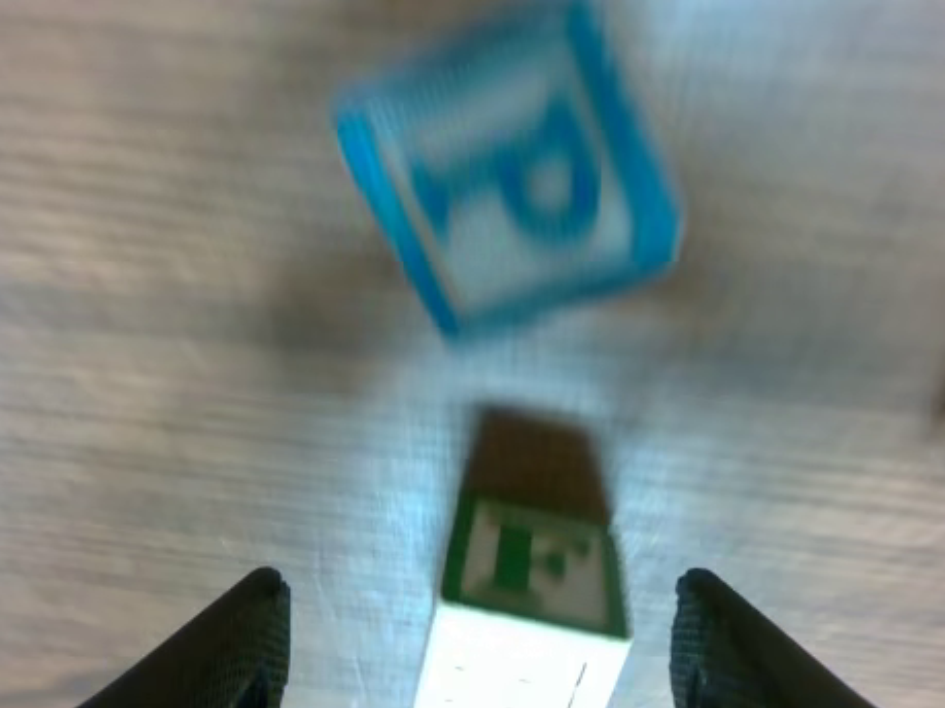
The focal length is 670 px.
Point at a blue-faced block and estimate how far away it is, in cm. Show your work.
Pixel: (495, 140)
Edges: (386, 229), (637, 119)
Size in the image = √((637 - 386)² + (229 - 119)²) = 274 px
Actual size ≈ 2.8 cm
Distance = focal length · actual size / size in the image = 670 · 2.8 / 274 = 6.8 cm
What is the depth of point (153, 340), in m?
0.114
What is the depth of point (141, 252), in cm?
10.8
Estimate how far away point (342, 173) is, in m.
0.100
